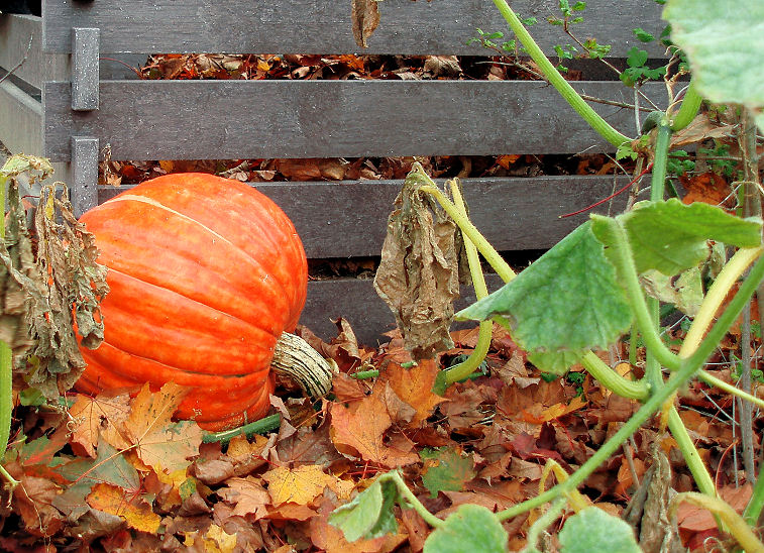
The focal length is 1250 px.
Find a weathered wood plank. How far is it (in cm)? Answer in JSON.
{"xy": [331, 116], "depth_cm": 211.4}
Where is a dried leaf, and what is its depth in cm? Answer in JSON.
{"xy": [63, 297], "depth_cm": 155.1}
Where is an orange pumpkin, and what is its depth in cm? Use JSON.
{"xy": [195, 293], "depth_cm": 176.8}
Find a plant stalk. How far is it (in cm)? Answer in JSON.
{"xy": [479, 294], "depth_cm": 173.4}
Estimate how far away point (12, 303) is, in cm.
137.2
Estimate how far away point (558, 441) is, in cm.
175.0
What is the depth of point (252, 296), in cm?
182.0
